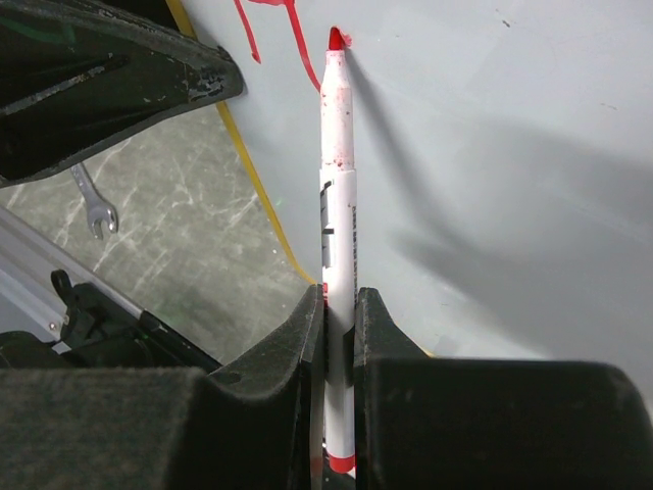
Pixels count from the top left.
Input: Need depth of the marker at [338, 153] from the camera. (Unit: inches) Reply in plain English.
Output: The camera is separated from the marker at [338, 153] by 4.5 inches.
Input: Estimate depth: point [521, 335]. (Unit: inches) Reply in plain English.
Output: Seen from the camera, point [521, 335] lies at a depth of 6.7 inches.
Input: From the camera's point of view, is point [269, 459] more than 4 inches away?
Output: No
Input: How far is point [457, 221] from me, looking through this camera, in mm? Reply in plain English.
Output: From the viewpoint of this photo, point [457, 221] is 137 millimetres away.
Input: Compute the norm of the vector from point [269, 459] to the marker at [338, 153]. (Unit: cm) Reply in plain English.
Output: Measured point to point, point [269, 459] and the marker at [338, 153] are 7.7 centimetres apart.
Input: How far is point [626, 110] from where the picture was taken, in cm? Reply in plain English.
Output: In camera coordinates, point [626, 110] has a depth of 7.5 centimetres.
